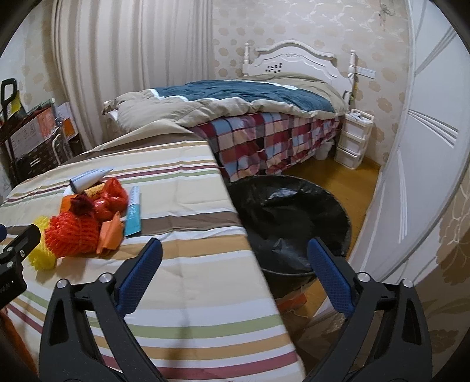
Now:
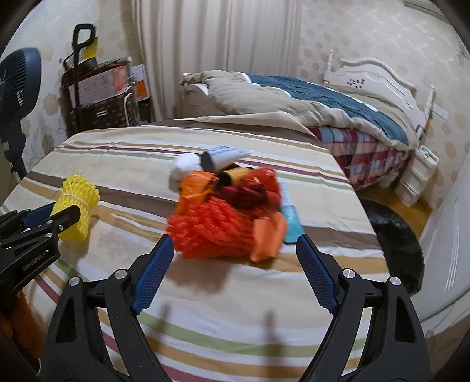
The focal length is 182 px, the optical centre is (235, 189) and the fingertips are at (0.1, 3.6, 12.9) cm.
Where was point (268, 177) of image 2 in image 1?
[109, 185]
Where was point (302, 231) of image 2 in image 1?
[139, 224]
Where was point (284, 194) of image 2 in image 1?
[132, 196]
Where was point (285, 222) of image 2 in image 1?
[125, 219]
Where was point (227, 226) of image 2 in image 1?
[63, 227]
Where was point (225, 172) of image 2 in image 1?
[84, 191]
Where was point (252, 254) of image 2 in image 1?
[97, 249]
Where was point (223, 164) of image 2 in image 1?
[85, 185]
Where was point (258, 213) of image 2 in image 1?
[106, 217]
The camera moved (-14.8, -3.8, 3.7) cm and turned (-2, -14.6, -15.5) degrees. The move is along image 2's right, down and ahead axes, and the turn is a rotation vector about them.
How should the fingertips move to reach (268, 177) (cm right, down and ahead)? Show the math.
Same point in image 1: (109, 185)
Lens distortion: too large to triangulate
Depth by eye ≈ 21.0 cm
Right of the camera = (x - centre x) * depth / focal length = (268 - 235) * 21.0 / 182 = 3.8 cm
Down from the camera = (y - centre y) * depth / focal length = (177 - 189) * 21.0 / 182 = -1.4 cm
Offset = (right, down, depth) - fingertips = (3.8, -1.4, 21.0) - (0.1, 3.6, 12.9) = (3.7, -5.0, 8.1) cm
Would closing now pinch that exact spot? no
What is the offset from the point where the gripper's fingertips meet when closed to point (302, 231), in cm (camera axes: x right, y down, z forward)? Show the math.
Same point in image 1: (139, 224)
Lens distortion: too large to triangulate
Depth by eye ≈ 18.9 cm
Right of the camera ≈ 7.5 cm
Down from the camera ≈ 4.7 cm
Offset = (right, down, depth) - fingertips = (7.5, 4.7, 18.9) - (0.1, 3.6, 12.9) = (7.4, 1.1, 6.0) cm
Would closing now pinch that exact spot? no
